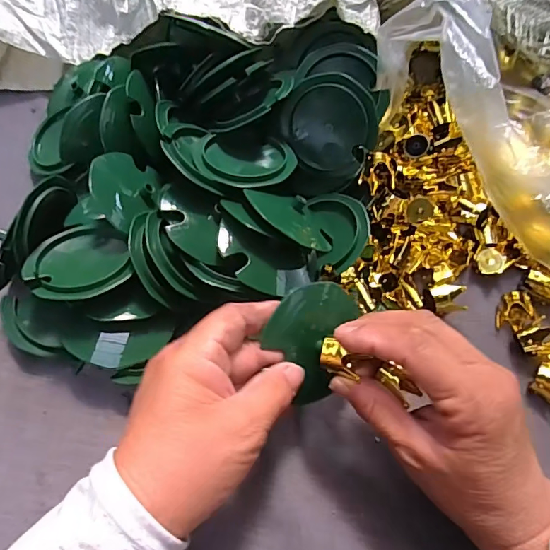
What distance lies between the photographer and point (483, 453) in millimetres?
209

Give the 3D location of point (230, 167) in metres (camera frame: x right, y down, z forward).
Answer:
(-0.033, -0.079, 0.331)

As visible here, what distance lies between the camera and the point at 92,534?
184 mm

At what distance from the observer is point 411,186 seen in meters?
0.380

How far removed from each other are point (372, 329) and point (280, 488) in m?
0.123

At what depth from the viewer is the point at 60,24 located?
0.436 metres

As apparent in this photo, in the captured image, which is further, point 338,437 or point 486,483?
point 338,437

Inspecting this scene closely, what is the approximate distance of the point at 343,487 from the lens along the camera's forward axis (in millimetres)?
287

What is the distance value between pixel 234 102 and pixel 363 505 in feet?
1.043

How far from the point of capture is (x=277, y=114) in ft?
1.177

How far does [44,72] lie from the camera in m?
0.457

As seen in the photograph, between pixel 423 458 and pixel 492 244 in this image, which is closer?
pixel 423 458

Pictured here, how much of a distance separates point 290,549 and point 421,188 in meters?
0.285

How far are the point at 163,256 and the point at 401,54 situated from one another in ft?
0.796

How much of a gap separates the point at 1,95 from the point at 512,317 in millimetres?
516

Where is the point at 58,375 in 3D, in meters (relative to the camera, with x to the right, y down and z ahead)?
(-0.151, 0.070, 0.312)

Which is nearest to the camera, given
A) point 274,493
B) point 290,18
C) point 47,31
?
point 274,493

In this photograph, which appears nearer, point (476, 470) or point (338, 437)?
point (476, 470)

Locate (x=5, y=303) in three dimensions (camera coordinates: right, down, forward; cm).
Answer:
(-18.5, 2.0, 30.7)

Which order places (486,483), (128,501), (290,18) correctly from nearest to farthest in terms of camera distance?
(128,501), (486,483), (290,18)

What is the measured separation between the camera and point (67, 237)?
0.317 m

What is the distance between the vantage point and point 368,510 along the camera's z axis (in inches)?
11.11

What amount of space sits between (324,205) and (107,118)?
17.7cm
